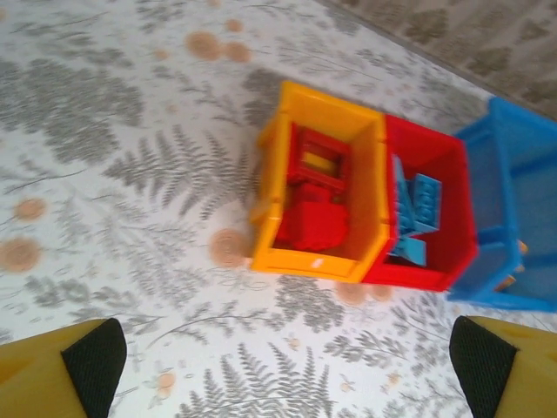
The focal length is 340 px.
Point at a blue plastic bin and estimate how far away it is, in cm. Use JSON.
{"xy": [525, 169], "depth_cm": 48.8}
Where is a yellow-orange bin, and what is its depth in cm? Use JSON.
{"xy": [357, 125], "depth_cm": 37.2}
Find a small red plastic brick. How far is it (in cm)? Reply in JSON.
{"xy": [318, 226], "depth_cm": 32.6}
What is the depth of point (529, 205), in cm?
47.2
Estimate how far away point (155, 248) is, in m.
0.32
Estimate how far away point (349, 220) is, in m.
0.37
